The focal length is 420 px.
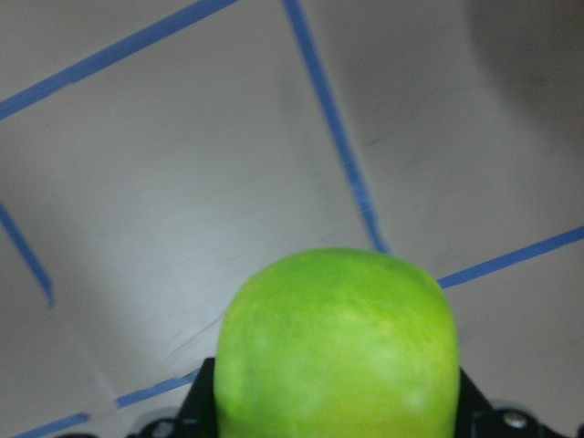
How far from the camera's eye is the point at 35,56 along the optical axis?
0.27 metres

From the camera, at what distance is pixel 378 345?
116 millimetres

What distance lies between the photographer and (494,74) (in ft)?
0.88

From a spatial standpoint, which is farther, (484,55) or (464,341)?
(464,341)

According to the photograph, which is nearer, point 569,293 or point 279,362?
point 279,362

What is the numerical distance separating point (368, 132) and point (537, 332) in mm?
206

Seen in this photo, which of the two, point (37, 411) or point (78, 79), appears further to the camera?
point (37, 411)

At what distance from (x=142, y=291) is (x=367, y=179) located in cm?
18.5

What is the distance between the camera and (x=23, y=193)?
297 millimetres

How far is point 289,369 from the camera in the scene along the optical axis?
115 millimetres

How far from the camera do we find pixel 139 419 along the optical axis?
13.85 inches

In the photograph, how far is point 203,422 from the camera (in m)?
0.11

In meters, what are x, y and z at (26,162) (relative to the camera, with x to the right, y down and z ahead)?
(-0.183, -0.039, 0.290)

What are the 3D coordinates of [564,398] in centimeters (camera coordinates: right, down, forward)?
(22.2, 14.8, 34.7)

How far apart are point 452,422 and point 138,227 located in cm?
25.3

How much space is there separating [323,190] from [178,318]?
5.87 inches

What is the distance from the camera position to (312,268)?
0.14 metres

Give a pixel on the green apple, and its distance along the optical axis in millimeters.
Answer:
(337, 347), 116 millimeters
